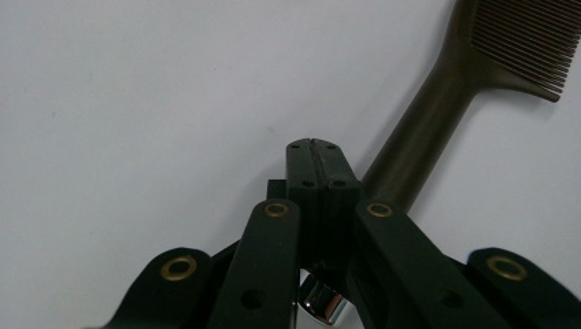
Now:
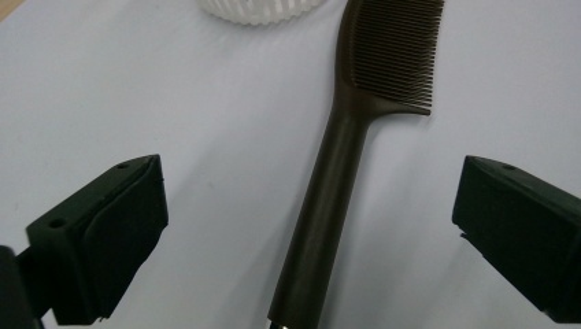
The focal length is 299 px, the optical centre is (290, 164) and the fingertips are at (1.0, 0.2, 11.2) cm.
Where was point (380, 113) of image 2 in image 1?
[494, 83]
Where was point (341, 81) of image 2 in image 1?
[455, 37]
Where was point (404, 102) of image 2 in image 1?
[530, 79]
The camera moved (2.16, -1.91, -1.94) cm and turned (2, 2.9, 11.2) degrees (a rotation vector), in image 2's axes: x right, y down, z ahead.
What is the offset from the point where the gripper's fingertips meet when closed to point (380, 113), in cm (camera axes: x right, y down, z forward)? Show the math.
In image 1: (494, 83)
Lens distortion: small
Corrected for the turn = (494, 83) rotated by (-2, -2.9, -11.2) degrees = (453, 61)
Shift in x = 453 − 380 = 73 px
Pixels from centre = 453 − 290 = 163 px
Depth = (focal length × move right − pixels from centre × move ahead) ÷ shift = (299 × 2.16 − 163 × (-1.94)) ÷ 73 = (645.84 − (-316.22)) ÷ 73 = 962.06 ÷ 73 = 13.2 cm
Right of the camera = (x − centre x) × depth ÷ focal length = (380 − 290) × 13.2 ÷ 299 = 4.0 cm
Down from the camera = (y − centre y) × depth ÷ focal length = (113 − 164) × 13.2 ÷ 299 = -2.3 cm
From the fingertips = (right, down, depth) − fingertips = (4.0, -2.3, 13.2) − (1.0, 0.2, 11.2) = (3.0, -2.5, 2.0) cm
If I closed now, would that point be between the fingertips? no
